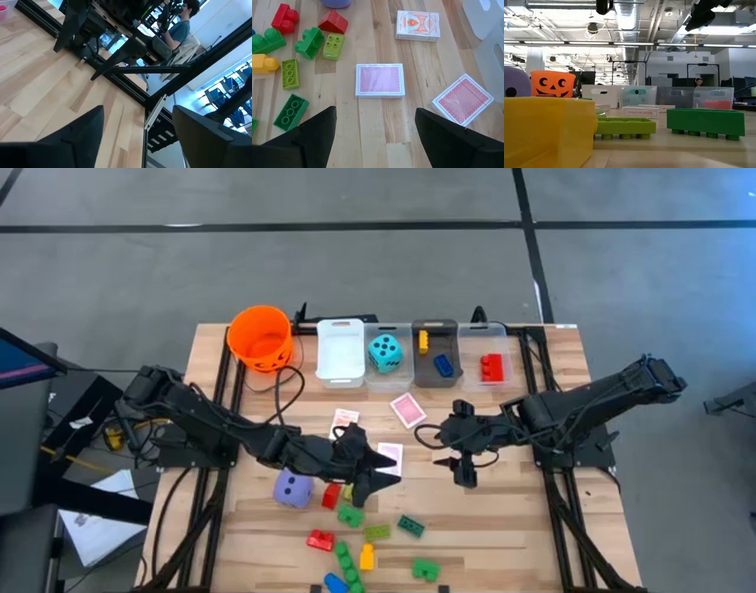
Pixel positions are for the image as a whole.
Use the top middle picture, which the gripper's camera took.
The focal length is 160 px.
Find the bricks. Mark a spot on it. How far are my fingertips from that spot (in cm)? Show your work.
Where the fingertips would meet: at (376, 113), depth ≈ 10.9 cm
Bricks: at (297, 111), depth ≈ 29.4 cm
Forward = object depth − fingertip depth = 29.4 − 10.9 = 18.5 cm
Right of the fingertips ≈ -12.7 cm
Down from the fingertips ≈ 2.8 cm
Distance = √(forward² + right² + down²) = √(18.5² + (-12.7)² + 2.8²) = 22.6 cm
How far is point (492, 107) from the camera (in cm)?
29.4
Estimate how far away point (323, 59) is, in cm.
34.8
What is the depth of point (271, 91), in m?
0.327
